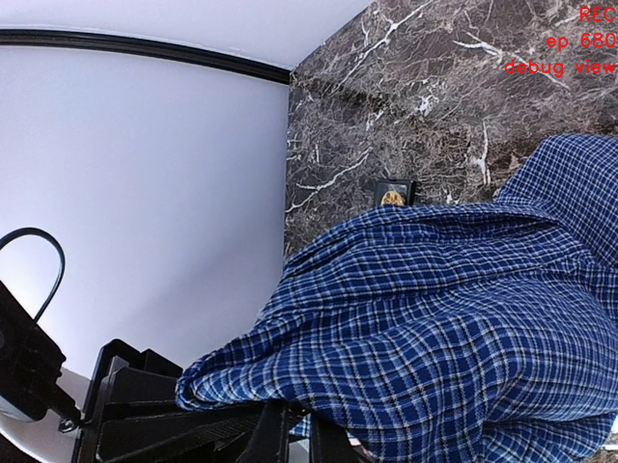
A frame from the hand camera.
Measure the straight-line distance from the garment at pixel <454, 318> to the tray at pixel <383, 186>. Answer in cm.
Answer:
around 35.7 centimeters
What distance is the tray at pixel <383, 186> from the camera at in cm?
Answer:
around 44.3 centimeters
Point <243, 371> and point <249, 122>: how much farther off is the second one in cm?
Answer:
around 63.3 centimeters
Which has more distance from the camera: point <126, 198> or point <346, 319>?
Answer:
point <126, 198>
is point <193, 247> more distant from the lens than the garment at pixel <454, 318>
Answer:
yes
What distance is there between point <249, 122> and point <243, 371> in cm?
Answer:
around 70.6 centimeters
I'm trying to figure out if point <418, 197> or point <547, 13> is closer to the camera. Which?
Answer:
point <547, 13>
